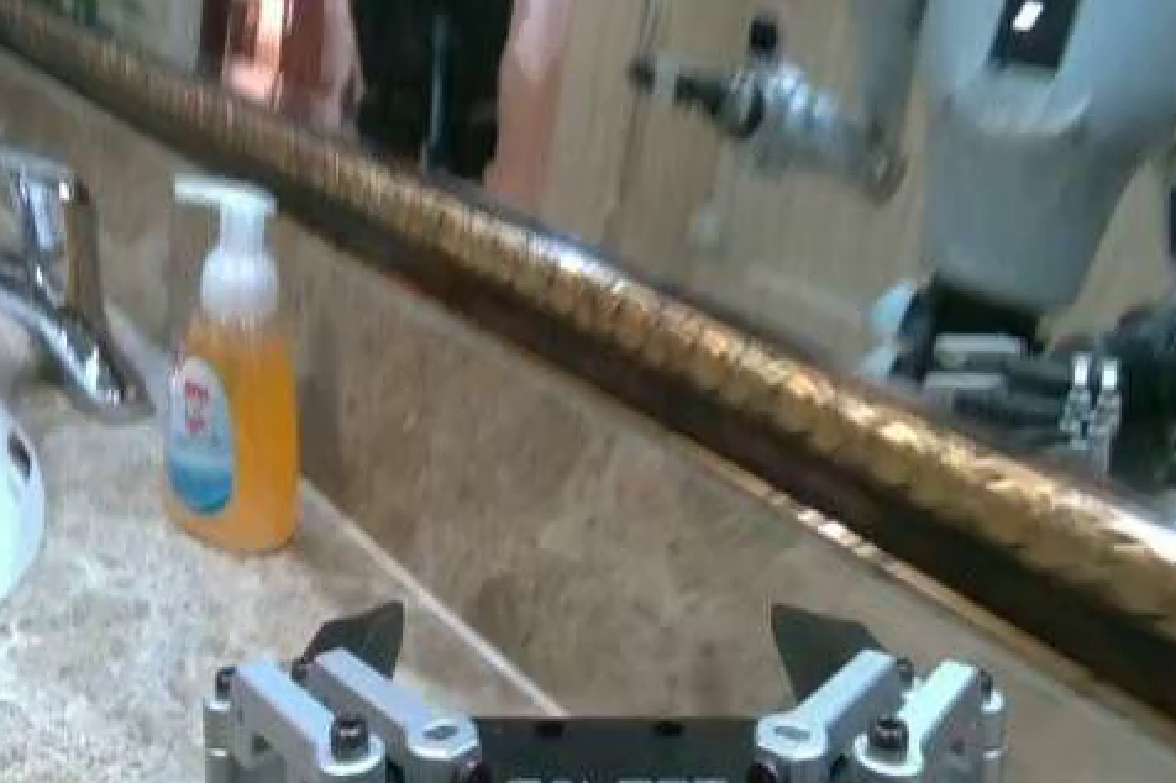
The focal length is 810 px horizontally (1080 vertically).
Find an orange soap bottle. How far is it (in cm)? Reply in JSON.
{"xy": [231, 389], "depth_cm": 46.9}
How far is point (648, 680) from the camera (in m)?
0.392
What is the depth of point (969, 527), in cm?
30.4
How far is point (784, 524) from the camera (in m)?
0.351
